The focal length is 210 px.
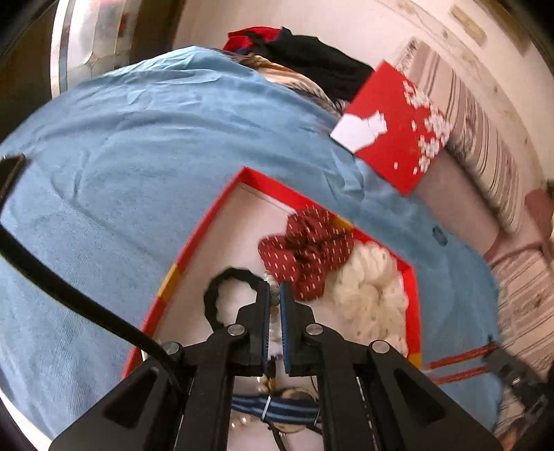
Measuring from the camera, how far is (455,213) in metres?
0.503

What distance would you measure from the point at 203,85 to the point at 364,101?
336 mm

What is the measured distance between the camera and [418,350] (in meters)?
0.176

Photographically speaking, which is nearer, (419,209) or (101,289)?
(101,289)

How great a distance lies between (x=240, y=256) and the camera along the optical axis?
7.08 inches

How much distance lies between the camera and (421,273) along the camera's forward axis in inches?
11.85

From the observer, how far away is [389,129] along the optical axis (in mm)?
374

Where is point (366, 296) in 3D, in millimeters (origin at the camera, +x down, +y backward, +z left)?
(58, -173, -82)

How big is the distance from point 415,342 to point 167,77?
1.985 feet

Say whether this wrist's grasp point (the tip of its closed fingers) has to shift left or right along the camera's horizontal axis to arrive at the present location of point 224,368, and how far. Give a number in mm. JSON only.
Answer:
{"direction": "left", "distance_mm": 16}

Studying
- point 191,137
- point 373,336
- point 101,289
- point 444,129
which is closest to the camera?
point 101,289

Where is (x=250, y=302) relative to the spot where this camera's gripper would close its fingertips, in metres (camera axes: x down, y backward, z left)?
(0.020, -0.030, 0.020)

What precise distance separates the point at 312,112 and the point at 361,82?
0.275 m

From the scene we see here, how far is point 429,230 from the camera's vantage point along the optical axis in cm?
41.6

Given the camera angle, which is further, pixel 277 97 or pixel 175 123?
pixel 277 97

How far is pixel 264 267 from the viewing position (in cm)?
18.2

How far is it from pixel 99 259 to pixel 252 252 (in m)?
0.135

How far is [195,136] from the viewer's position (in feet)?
0.800

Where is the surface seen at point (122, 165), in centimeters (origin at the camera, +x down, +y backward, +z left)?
(-7.2, -17.7, 16.5)

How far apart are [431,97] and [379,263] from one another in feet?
1.568

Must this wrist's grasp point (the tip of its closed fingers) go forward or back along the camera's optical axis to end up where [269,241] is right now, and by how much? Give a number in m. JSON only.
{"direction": "forward", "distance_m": 0.049}

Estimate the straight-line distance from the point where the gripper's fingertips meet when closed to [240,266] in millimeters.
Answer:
53

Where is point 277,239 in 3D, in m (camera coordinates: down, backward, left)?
(0.006, -0.175, -0.002)

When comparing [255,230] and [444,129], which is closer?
[255,230]

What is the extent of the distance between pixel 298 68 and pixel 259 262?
22.36 inches

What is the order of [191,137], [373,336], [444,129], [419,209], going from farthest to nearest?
[419,209] > [444,129] > [191,137] > [373,336]

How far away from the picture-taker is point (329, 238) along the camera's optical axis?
19.2 cm
